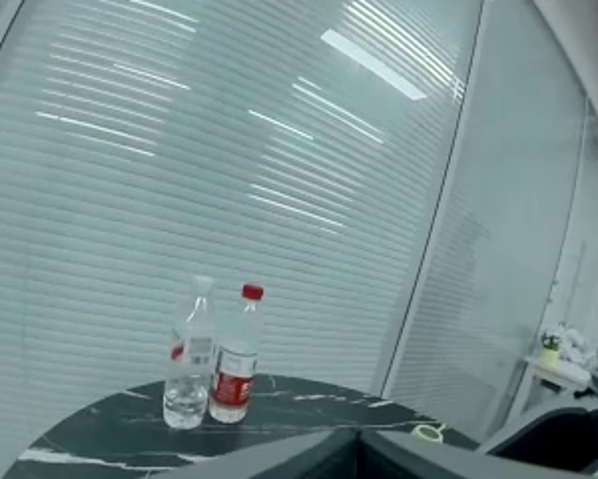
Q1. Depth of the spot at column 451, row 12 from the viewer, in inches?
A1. 32.2in.

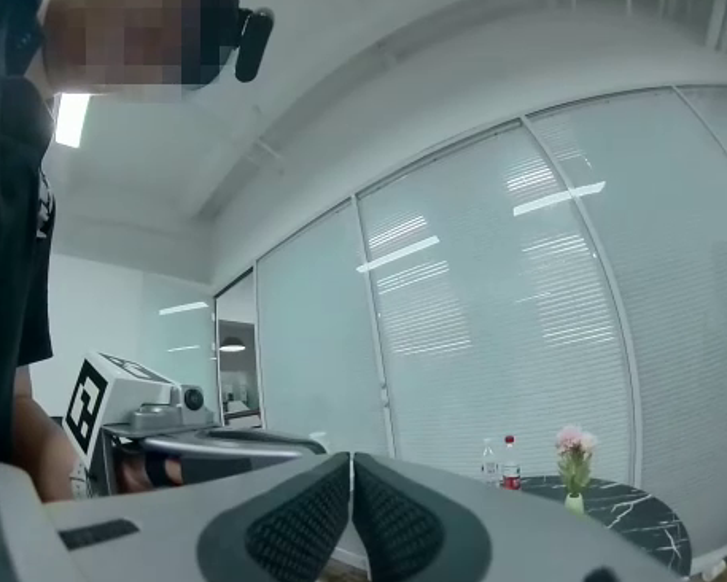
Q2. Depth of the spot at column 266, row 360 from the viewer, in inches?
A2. 68.6in.

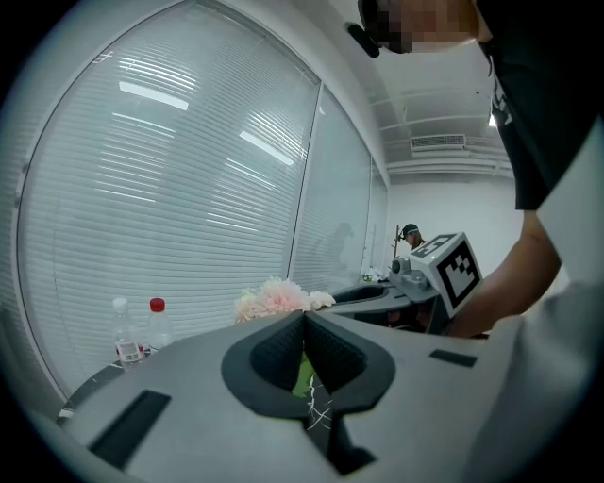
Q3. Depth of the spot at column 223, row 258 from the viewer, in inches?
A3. 19.7in.

